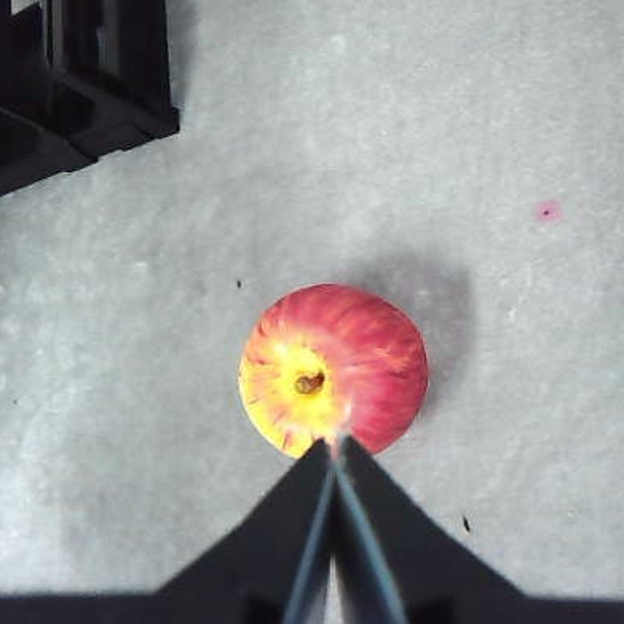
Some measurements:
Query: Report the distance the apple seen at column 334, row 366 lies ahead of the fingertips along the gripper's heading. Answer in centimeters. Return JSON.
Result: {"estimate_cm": 12.9}
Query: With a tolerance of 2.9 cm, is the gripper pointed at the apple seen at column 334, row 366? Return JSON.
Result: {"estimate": false}
